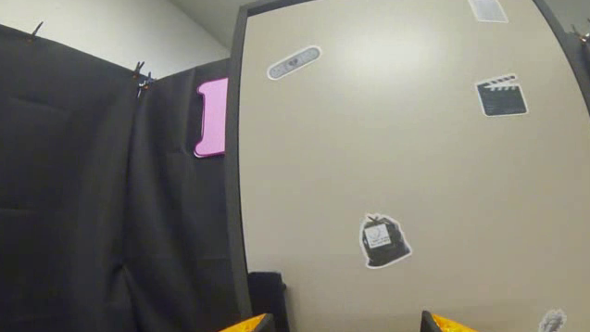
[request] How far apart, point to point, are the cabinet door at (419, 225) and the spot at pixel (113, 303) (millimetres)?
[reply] About 1081 mm.
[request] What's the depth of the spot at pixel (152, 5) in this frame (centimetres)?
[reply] About 175.1 cm.
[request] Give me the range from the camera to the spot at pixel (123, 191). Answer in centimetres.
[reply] About 99.6 cm.
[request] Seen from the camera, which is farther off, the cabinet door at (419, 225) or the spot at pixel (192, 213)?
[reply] The spot at pixel (192, 213), I'd say.
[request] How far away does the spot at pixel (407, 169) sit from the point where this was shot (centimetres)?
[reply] It's roughly 23.2 cm from the lens.
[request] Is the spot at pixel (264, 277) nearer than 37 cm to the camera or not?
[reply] yes
